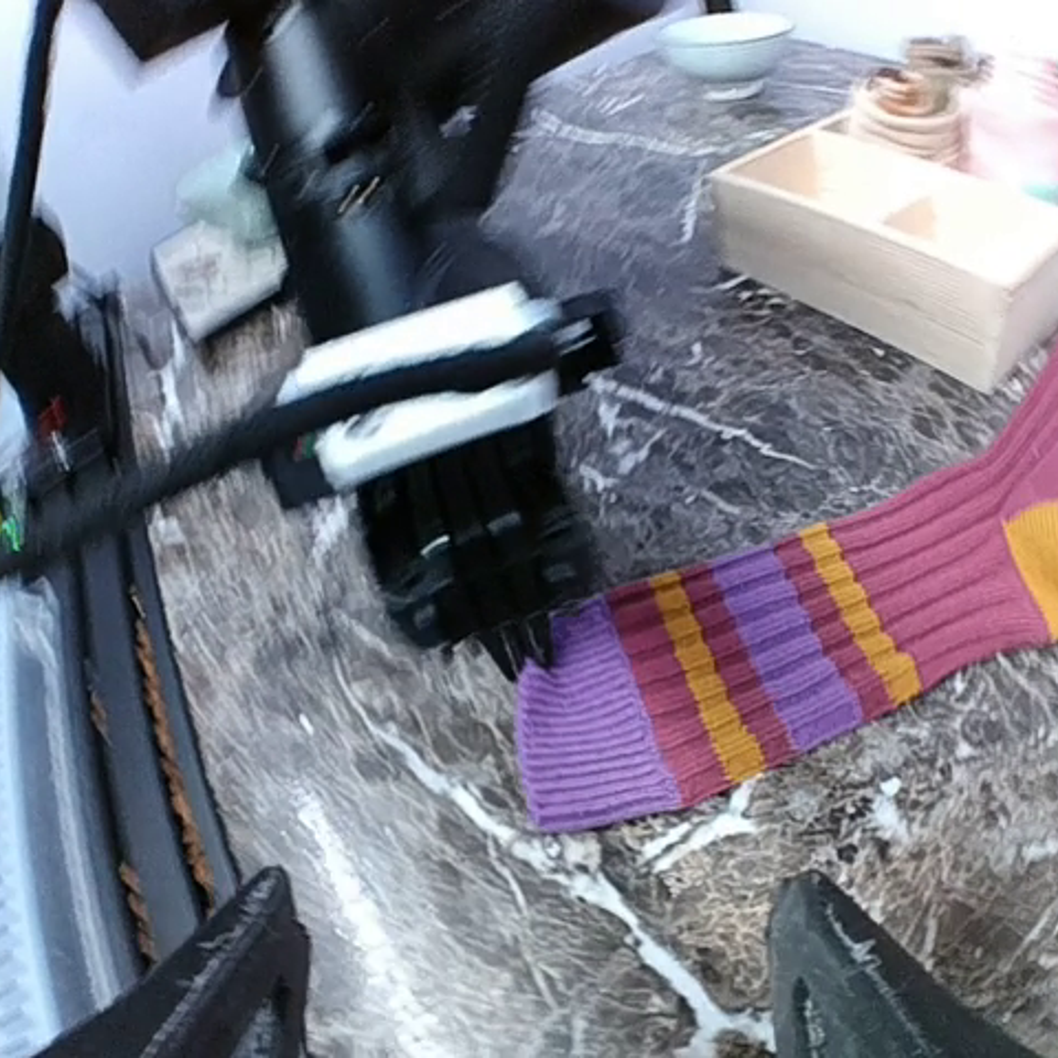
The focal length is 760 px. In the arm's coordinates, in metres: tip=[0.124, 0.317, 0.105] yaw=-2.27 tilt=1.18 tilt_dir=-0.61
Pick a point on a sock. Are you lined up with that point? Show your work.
Sock: pixel (706, 673)
Where the gripper would land if lowered straight down: (631, 992)
Error right in the picture ≈ 0.028 m
Error up in the picture ≈ 0.089 m
Picture right, in the arm's axes = (cos(yaw), sin(yaw)) = (cos(-2.27), sin(-2.27)) = (-0.644, -0.765)
Picture up, in the arm's axes = (-sin(yaw), cos(yaw)) = (0.765, -0.644)
Move = error right · picture right + error up · picture up = 0.028 · (-0.644, -0.765) + 0.089 · (0.765, -0.644) = (0.050, -0.079) m
Target = tip + move = (0.124, 0.317) + (0.050, -0.079) = (0.174, 0.238) m
Length of the move = √(0.050² + (-0.079)²) = 0.093 m
Lined up (within 0.02 m)? 0.093 ≥ 0.02, so no
